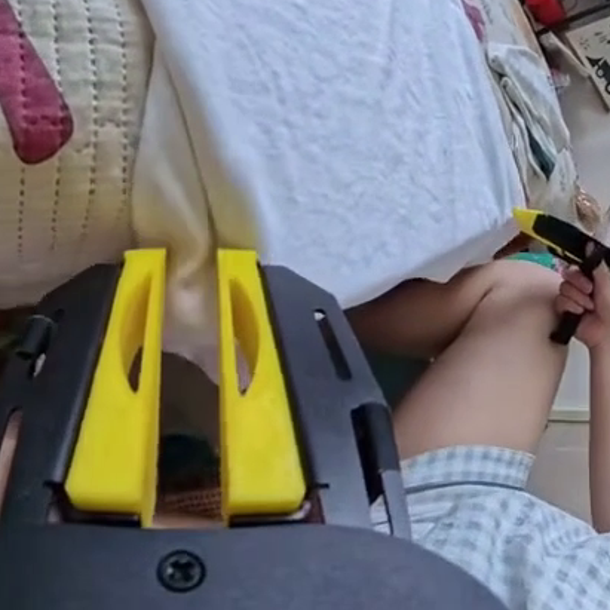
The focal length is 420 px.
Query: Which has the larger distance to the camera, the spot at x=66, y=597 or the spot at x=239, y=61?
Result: spot at x=239, y=61
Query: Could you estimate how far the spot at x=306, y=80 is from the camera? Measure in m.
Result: 0.205
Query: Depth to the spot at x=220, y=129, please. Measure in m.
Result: 0.161
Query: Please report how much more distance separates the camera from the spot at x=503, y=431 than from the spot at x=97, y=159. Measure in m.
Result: 0.356
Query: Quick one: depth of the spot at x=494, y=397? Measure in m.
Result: 0.500
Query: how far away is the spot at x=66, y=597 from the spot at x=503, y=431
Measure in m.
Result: 0.543
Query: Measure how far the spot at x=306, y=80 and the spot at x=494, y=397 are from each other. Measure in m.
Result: 0.442
